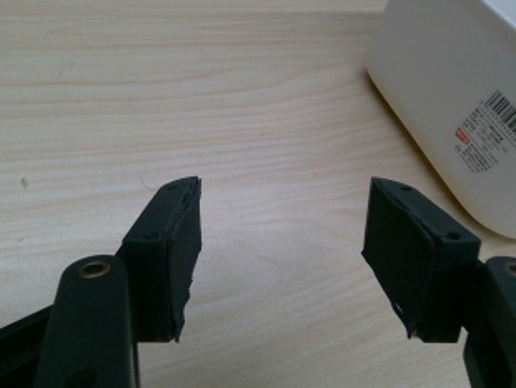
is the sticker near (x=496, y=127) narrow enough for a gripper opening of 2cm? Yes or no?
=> No.
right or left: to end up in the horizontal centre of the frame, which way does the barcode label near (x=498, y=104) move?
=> left
